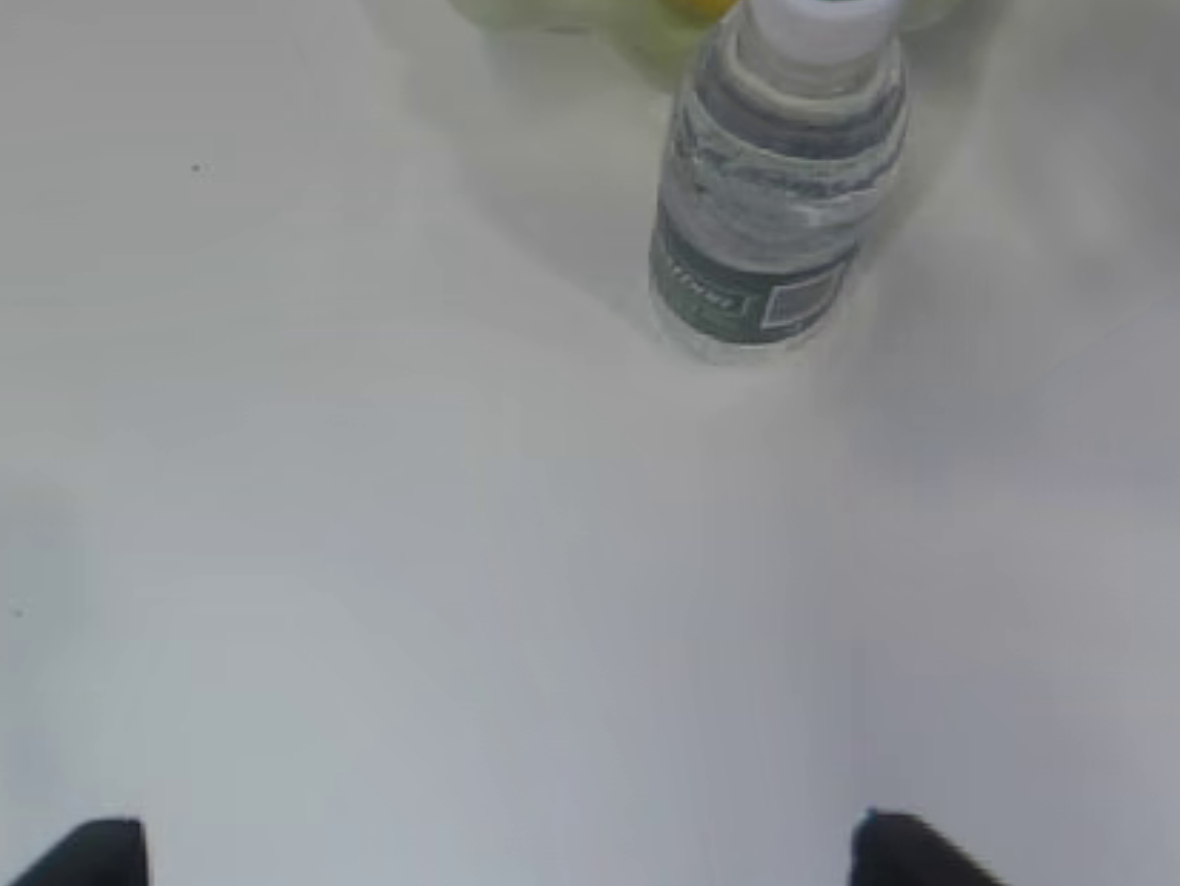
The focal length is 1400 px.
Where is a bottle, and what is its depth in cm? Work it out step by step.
Pixel: (787, 124)
Endpoints: (676, 109), (897, 153)
Span in pixels = sqrt((897 - 676)^2 + (153 - 109)^2) = 225 px
True span ≈ 5.4 cm
Depth = focal length * true span / span in pixels = 1400 * 5.4 / 225 = 33.6 cm
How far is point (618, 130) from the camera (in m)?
0.479
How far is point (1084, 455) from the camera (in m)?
0.442
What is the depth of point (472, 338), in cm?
46.7
